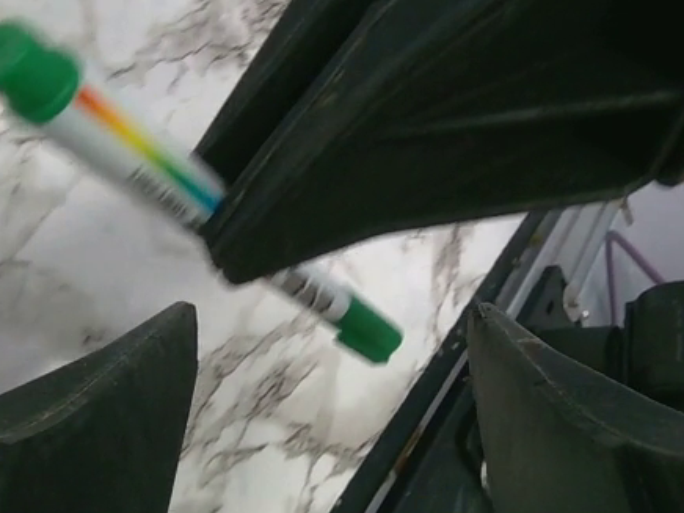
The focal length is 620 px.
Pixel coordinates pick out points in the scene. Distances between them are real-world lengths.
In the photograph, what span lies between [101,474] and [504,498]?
68 mm

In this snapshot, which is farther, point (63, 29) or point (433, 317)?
point (433, 317)

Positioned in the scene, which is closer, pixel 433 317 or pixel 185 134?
pixel 185 134

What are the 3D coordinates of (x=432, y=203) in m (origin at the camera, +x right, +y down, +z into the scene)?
(0.016, -0.010, 0.109)

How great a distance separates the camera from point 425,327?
346 millimetres

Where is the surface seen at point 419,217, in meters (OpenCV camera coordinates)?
(0.014, -0.007, 0.109)

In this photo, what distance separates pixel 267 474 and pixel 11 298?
11.9 centimetres

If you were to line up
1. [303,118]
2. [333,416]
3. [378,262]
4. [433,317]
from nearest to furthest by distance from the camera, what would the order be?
[303,118]
[333,416]
[378,262]
[433,317]

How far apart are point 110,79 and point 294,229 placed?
0.152 meters

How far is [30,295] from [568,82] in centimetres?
16.6

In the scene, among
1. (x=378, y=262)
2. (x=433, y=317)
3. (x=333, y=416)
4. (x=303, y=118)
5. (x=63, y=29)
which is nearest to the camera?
(x=303, y=118)

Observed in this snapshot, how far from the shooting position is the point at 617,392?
0.091 meters

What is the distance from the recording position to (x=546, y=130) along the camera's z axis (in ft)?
0.356

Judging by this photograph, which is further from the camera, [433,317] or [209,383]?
[433,317]

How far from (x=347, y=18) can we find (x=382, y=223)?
35mm

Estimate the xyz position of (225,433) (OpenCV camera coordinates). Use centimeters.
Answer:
(-4.4, 6.7, 23.5)

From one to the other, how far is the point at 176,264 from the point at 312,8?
0.154m

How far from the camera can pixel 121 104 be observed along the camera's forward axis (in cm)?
7.9

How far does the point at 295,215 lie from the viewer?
9.9cm

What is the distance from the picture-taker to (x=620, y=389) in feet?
0.298

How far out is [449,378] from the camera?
36.1 centimetres

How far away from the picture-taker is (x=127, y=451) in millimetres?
99

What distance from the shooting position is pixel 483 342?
13.0 cm
